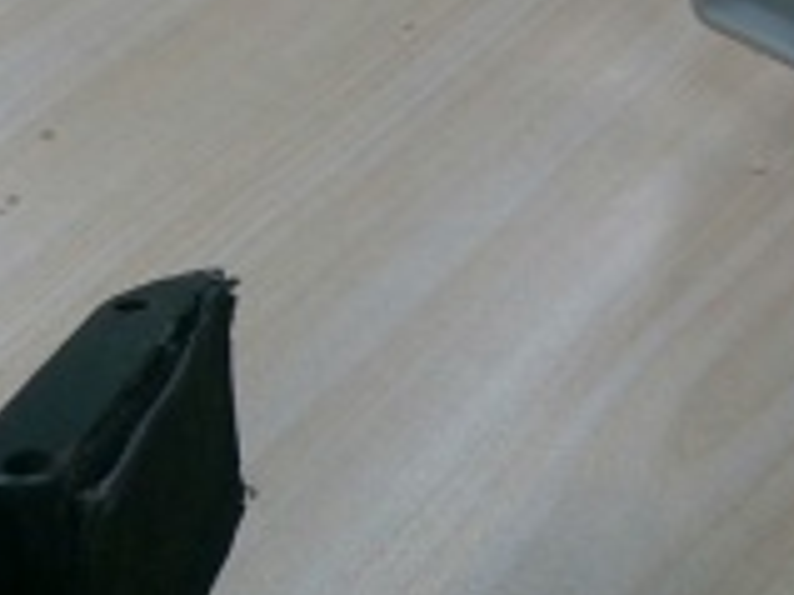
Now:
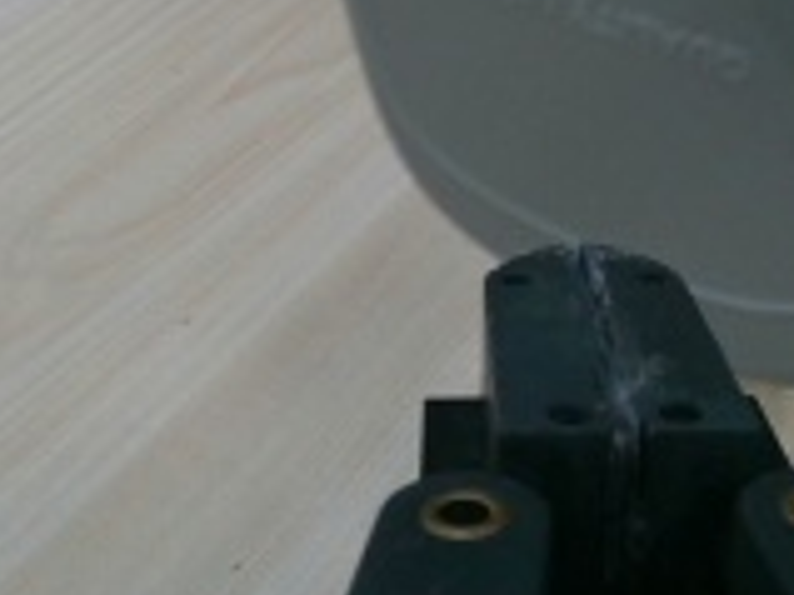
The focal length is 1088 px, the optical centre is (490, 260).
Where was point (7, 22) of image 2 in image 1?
out of view
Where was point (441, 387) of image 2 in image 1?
out of view
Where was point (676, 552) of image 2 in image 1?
on the gripper
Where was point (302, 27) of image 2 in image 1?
out of view
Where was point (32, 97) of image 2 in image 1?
out of view
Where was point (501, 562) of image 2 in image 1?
on the gripper
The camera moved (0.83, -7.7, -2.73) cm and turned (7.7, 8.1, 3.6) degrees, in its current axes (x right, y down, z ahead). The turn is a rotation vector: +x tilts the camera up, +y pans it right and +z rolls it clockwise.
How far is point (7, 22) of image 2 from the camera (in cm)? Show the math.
Match in image 1: out of view, so can't triangulate
Depth ≈ 35.6 cm
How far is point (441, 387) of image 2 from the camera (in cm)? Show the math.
Match in image 1: out of view, so can't triangulate
Depth ≈ 25.4 cm
